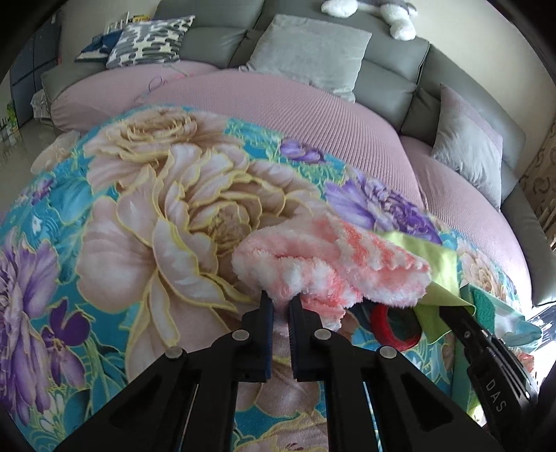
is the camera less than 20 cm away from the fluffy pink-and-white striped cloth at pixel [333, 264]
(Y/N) Y
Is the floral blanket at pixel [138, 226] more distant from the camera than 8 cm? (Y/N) Y
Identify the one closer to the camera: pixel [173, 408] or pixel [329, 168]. pixel [173, 408]
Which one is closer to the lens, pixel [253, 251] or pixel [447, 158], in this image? pixel [253, 251]
